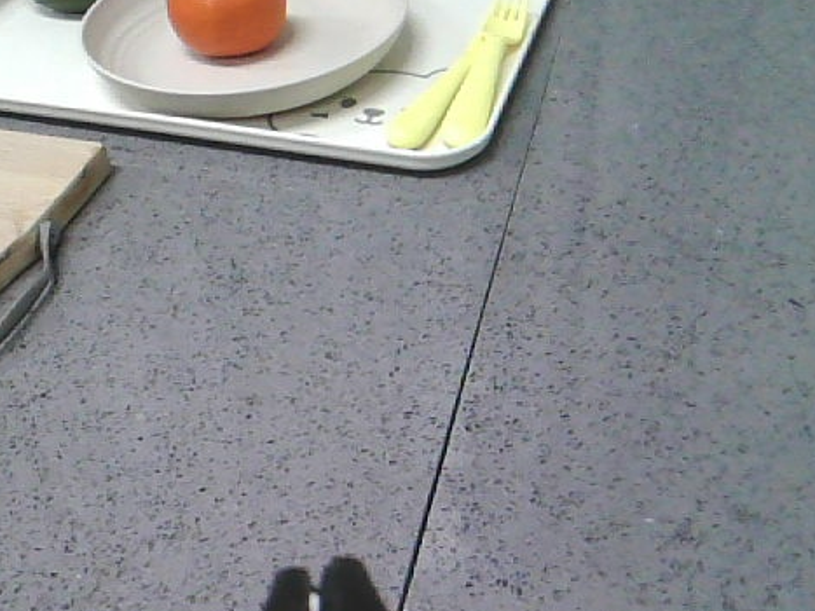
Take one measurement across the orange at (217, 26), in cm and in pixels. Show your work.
Physical size ≈ 6.6 cm
Opposite edges: (173, 26), (283, 26)
Apparent size = 283 − 173 = 110 px
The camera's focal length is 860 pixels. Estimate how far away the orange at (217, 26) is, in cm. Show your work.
Depth = focal length × physical size / apparent size = 860 × 6.6 / 110 = 51.6 cm
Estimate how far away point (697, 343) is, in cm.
35.4
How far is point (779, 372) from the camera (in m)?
0.339
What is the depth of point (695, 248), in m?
0.393
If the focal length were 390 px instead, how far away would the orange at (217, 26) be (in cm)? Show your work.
Depth = focal length × physical size / apparent size = 390 × 6.6 / 110 = 23.4 cm
